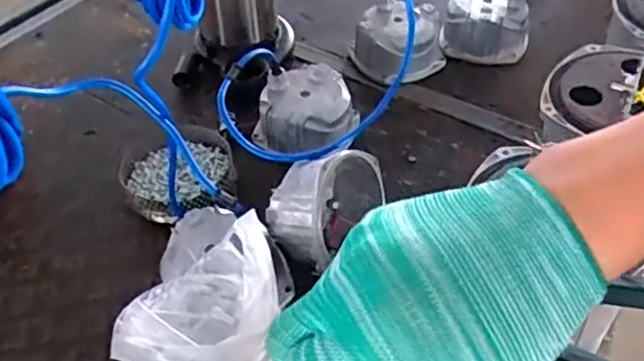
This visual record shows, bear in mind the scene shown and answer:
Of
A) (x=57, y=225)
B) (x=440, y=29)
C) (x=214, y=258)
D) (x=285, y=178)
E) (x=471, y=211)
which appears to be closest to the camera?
(x=471, y=211)

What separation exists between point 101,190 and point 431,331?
706 mm

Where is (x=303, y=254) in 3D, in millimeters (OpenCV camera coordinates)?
(-20, 78, 669)

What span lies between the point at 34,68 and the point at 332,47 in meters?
0.491

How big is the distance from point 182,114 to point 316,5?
0.393 m

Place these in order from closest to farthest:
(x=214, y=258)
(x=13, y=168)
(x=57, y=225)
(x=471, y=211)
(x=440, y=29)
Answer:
(x=471, y=211), (x=13, y=168), (x=214, y=258), (x=57, y=225), (x=440, y=29)

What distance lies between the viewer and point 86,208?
0.828 meters

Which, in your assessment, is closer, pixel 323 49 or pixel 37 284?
pixel 37 284

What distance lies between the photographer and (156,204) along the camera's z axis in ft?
2.564

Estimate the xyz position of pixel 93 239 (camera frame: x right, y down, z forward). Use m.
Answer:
(-0.281, 0.073, 0.789)

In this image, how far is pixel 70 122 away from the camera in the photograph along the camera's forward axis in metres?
0.933

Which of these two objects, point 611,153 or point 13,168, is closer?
point 611,153

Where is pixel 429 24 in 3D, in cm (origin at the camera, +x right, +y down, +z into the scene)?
(16.0, -23.3, 96.4)

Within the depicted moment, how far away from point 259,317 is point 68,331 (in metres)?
0.293

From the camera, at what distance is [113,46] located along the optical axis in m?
1.107

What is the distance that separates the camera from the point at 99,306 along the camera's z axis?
0.716 m

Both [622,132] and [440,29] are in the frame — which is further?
[440,29]

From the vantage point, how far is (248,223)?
0.539 metres

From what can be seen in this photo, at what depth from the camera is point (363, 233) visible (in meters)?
0.265

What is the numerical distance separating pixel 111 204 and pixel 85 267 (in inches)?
4.00

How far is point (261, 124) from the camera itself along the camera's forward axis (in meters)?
0.865

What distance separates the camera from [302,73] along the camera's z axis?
34.54 inches

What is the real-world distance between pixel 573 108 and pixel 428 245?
365mm
